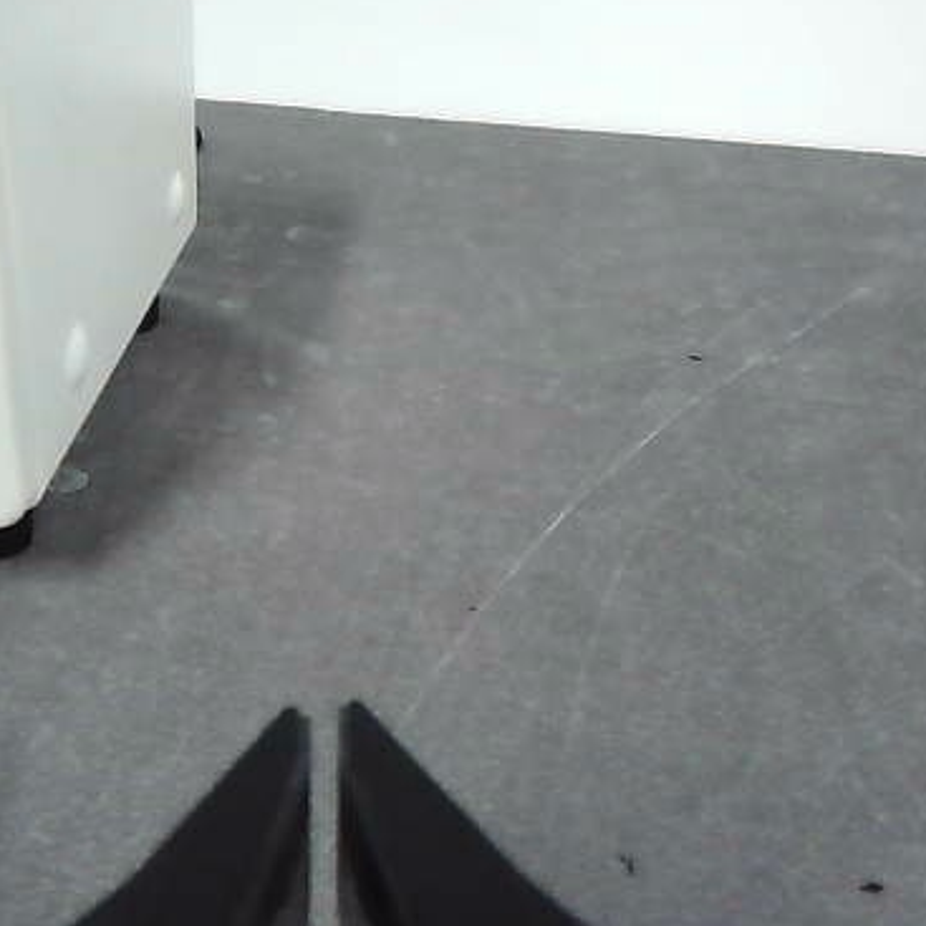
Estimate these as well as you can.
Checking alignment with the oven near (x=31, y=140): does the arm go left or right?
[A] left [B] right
A
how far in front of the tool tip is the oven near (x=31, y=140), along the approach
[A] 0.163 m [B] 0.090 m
A
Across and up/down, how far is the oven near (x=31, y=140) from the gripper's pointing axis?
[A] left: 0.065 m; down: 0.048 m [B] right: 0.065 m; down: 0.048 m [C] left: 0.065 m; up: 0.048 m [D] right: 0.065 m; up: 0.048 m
C
